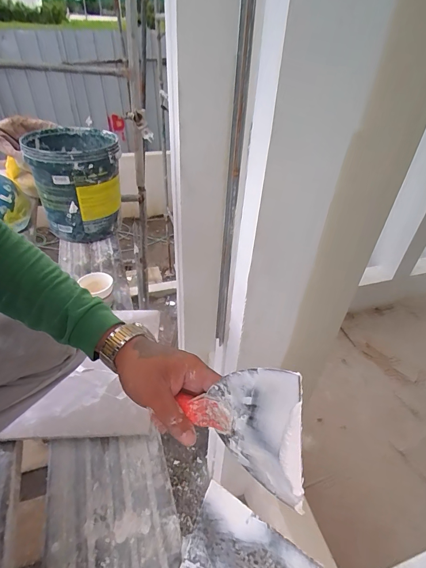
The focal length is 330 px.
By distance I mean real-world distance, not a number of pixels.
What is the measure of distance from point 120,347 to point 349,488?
191.2cm

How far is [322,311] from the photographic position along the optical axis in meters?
1.19

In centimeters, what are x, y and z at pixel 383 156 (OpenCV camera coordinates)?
(35.0, -26.1, 67.9)

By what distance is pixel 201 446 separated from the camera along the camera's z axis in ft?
7.16

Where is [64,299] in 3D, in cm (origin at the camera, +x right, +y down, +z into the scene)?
(-16.9, 1.8, 37.5)

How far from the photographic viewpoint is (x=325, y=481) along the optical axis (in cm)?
184.4

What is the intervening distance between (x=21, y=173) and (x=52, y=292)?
126.2 centimetres

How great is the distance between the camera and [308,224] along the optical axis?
987mm

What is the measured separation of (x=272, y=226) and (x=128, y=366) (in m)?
0.81

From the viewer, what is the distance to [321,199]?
0.89m

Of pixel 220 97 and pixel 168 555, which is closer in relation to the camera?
pixel 168 555

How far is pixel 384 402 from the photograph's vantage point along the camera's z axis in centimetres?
232.8

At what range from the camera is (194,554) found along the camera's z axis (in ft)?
0.94

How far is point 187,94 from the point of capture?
4.368 feet

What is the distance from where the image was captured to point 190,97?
1.32 metres

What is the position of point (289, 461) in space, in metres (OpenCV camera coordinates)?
(0.064, 0.148, 0.276)

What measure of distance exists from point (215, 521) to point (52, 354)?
0.34 metres

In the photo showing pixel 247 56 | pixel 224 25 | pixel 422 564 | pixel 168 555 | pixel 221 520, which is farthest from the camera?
pixel 224 25

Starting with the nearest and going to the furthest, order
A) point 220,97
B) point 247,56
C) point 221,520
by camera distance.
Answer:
point 221,520 < point 247,56 < point 220,97

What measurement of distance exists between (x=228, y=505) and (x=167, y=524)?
328 mm

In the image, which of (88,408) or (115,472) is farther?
(88,408)

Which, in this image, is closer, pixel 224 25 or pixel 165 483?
pixel 165 483
